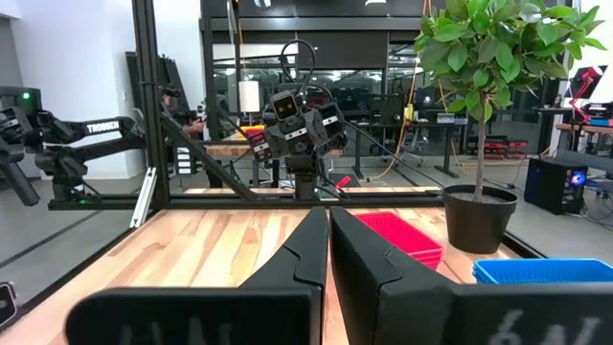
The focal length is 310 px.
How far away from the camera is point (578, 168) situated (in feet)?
9.854

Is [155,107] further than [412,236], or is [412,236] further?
[155,107]

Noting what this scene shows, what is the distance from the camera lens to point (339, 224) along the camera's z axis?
0.295ft

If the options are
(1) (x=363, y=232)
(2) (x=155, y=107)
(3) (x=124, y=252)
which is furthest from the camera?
(2) (x=155, y=107)

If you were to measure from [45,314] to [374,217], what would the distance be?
47.7cm

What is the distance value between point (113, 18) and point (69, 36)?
1.641 ft

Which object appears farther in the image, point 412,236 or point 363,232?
point 412,236

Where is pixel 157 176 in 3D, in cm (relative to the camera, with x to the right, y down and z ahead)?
(-35.3, 0.9, 74.7)

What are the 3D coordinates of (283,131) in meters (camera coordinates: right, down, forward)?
(-0.042, -0.080, 0.607)

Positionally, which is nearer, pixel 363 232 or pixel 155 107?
pixel 363 232

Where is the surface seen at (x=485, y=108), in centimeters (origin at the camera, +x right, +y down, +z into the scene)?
(27.2, -9.7, 46.9)

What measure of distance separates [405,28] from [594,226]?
3006mm

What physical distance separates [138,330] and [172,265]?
52.7cm

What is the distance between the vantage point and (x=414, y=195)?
32.53 inches

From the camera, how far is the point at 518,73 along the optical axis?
417 mm

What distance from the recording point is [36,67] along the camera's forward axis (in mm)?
3432

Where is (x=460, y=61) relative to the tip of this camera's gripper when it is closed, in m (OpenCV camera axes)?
(0.207, -0.174, 0.326)

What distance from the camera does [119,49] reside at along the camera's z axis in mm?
3617

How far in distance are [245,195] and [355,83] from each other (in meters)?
3.753

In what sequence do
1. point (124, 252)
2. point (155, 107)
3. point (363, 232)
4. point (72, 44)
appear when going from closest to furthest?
1. point (363, 232)
2. point (124, 252)
3. point (155, 107)
4. point (72, 44)

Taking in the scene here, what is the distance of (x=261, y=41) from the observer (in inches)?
157.29

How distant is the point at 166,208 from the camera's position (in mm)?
774

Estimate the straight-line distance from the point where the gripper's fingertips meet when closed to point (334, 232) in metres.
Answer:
0.019

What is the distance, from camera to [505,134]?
187.59 inches

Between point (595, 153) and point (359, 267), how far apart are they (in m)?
4.365

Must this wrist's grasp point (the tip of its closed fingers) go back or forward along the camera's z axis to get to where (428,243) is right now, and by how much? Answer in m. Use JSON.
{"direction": "forward", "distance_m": 0.318}

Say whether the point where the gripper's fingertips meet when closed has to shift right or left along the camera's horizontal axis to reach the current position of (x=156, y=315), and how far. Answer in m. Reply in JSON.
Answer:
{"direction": "left", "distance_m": 0.027}
